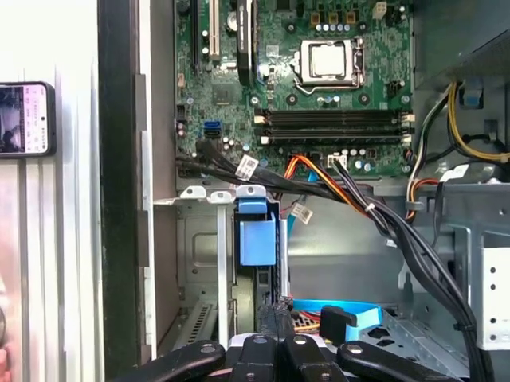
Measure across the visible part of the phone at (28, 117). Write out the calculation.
Actual size ≈ 7.9 cm
Opposite edges: (28, 82), (28, 156)
Size in pixels = 156 - 82 = 74 px
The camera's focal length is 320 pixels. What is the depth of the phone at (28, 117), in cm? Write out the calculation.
Depth = focal length · actual size / size in pixels = 320 · 7.9 / 74 = 34.2 cm
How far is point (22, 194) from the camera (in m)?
0.344
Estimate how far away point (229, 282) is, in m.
0.194
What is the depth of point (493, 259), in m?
0.184
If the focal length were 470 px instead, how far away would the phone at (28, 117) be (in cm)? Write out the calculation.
Depth = focal length · actual size / size in pixels = 470 · 7.9 / 74 = 50.2 cm
